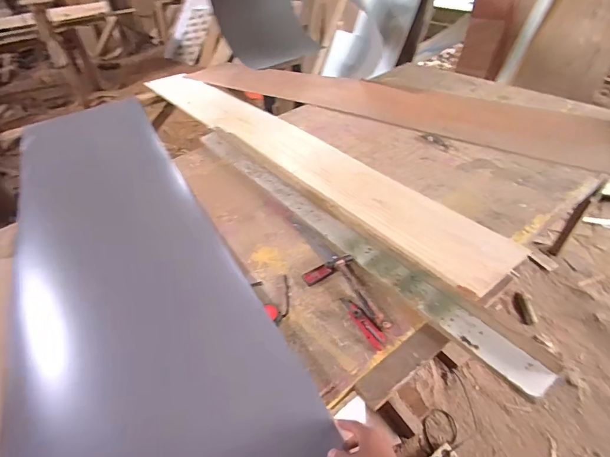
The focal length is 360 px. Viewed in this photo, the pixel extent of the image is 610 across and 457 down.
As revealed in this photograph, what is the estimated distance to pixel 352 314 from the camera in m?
0.882

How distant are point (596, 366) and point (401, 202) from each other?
4.184ft

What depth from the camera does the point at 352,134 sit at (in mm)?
1513

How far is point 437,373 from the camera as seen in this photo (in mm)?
1584

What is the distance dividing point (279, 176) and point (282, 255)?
0.377 metres

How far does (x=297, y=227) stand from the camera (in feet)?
3.719

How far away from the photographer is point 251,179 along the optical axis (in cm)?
135.2

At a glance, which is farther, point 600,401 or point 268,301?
point 600,401

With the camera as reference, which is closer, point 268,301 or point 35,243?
point 268,301

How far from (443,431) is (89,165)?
75.31 inches

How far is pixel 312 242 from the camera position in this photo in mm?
1092

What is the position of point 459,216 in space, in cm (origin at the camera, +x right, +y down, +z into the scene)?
(46.3, -3.6, 108.3)

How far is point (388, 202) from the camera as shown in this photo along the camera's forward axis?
117.2 cm

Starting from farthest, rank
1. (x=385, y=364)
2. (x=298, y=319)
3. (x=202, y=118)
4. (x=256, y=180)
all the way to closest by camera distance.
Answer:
(x=202, y=118)
(x=256, y=180)
(x=298, y=319)
(x=385, y=364)

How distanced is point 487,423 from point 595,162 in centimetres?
106.9

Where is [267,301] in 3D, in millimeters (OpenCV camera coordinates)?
(-98, 190, 938)

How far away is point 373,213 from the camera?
45.70 inches

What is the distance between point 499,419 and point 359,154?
1.201 metres

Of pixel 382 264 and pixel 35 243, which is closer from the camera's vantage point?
pixel 382 264

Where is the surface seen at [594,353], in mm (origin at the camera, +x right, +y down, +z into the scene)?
(1315, 566, 1640)

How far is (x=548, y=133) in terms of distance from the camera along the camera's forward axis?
1.356 metres

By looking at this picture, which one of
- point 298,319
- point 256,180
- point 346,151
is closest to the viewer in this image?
point 298,319

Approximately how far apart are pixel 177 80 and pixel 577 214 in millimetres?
2512
